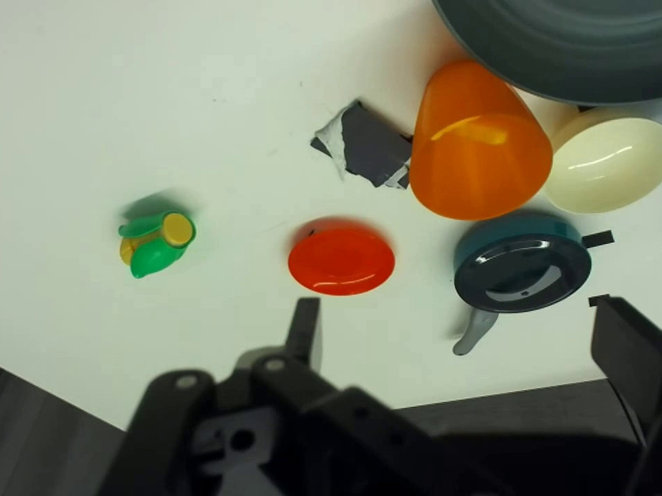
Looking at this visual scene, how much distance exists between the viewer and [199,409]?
0.102 m

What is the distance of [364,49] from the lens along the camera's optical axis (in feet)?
1.009

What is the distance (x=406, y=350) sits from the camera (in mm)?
599

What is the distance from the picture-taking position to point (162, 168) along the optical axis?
0.391m

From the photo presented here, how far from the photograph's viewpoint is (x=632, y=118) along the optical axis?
0.977 feet

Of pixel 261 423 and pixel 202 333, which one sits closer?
pixel 261 423

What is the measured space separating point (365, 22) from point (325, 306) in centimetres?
30.5

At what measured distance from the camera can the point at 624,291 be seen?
1.606 ft

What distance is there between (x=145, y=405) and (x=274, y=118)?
0.275 metres

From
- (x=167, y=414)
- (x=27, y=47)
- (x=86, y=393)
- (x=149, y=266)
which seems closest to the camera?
(x=167, y=414)

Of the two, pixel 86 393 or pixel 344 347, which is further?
pixel 86 393

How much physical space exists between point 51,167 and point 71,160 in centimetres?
1.9

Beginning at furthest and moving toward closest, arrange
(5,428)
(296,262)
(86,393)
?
(5,428) > (86,393) > (296,262)

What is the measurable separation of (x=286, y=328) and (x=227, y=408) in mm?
460

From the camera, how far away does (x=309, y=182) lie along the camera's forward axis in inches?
15.53

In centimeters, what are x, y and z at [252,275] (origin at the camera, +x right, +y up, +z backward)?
(-7.5, -2.7, -49.3)

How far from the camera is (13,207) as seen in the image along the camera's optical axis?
1.425ft

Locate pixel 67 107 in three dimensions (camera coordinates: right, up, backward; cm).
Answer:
(-17.8, 9.5, -35.4)

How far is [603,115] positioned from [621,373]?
8.89 inches

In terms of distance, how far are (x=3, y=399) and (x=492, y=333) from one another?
1667 millimetres

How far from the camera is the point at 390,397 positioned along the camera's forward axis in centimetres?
70.8

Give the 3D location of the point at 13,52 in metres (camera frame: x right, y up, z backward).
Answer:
(-0.197, 0.122, -0.326)

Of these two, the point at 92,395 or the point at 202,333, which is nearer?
the point at 202,333
